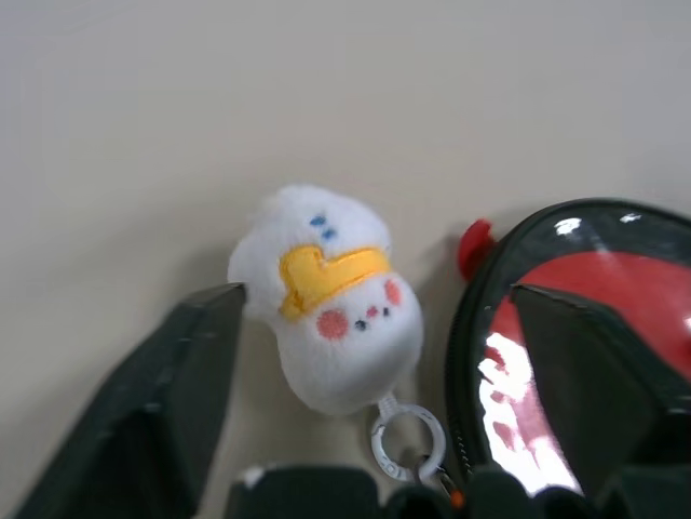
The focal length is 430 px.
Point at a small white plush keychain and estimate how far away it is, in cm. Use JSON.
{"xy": [329, 309], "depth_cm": 11.6}
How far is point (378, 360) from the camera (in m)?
0.117
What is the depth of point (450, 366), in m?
0.134
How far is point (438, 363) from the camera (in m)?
0.150
